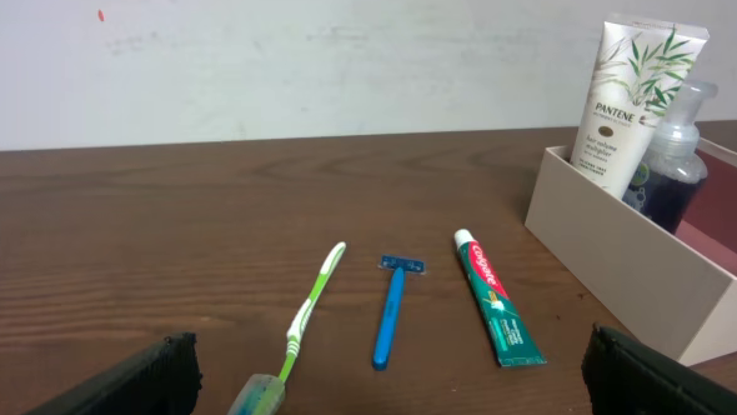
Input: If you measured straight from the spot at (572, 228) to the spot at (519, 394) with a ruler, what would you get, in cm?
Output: 16.2
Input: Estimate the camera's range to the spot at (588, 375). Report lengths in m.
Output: 0.086
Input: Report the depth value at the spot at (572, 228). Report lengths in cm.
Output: 35.6
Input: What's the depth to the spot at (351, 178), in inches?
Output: 20.1
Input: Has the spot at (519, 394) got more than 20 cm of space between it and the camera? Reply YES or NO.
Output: YES
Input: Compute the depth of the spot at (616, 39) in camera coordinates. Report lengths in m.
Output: 0.302
